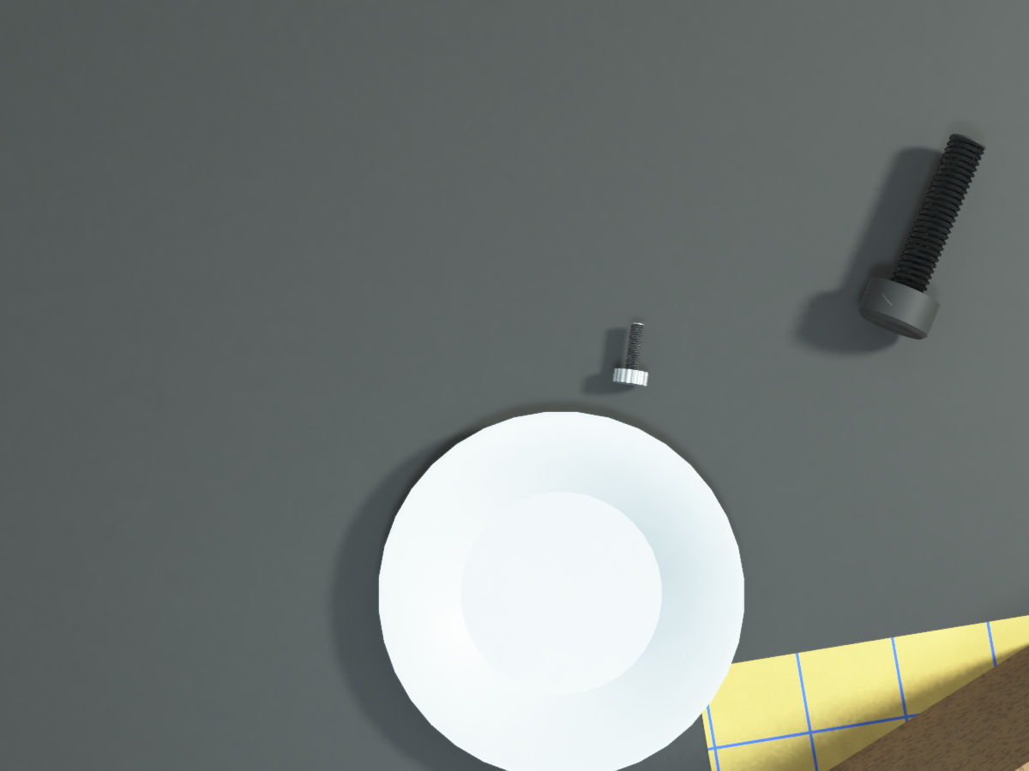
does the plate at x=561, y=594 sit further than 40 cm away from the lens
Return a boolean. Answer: True
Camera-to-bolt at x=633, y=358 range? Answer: Roughly 82.6 cm
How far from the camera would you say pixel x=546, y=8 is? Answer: Roughly 84.5 cm
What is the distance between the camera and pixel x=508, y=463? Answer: Roughly 82.2 cm
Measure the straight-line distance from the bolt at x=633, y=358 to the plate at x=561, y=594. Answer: Roughly 10.2 cm
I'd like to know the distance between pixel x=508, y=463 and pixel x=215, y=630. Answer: Roughly 14.2 cm
